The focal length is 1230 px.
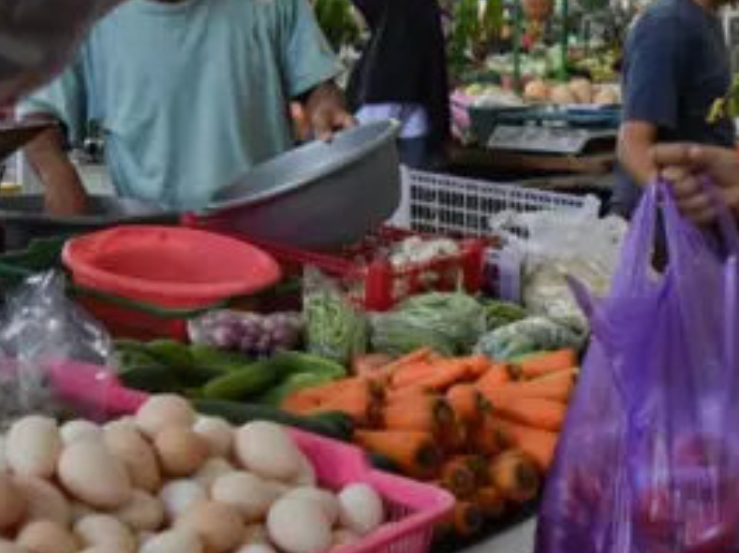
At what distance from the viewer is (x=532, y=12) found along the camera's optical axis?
8.90 m

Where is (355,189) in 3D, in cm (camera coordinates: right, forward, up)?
(-3, 288, 20)

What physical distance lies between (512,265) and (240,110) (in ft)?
3.28

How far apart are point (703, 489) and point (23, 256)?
149 centimetres

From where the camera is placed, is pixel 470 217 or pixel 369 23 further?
pixel 369 23

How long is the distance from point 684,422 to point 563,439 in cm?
18

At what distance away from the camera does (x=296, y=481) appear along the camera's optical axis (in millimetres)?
1592

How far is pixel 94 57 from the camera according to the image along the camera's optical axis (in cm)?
349

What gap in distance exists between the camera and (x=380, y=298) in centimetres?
265

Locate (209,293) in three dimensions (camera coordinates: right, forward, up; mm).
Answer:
(-299, 2418, -30)

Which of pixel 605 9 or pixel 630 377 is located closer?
pixel 630 377

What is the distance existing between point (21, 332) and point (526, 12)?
7.70m

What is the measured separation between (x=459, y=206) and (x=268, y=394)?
1.92 metres

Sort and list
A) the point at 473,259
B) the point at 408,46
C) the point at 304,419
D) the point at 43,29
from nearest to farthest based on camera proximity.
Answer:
the point at 43,29, the point at 304,419, the point at 473,259, the point at 408,46

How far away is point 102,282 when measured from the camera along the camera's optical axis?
240 cm

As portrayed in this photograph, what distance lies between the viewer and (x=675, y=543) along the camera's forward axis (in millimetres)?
1549

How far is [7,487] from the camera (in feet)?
4.68

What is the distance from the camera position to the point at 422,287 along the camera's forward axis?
2815 mm

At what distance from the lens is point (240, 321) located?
236cm

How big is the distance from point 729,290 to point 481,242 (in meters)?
1.44

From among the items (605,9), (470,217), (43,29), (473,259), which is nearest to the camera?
(43,29)

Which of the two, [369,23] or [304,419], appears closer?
[304,419]

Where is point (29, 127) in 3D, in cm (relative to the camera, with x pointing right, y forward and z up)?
(-68, 259, 30)
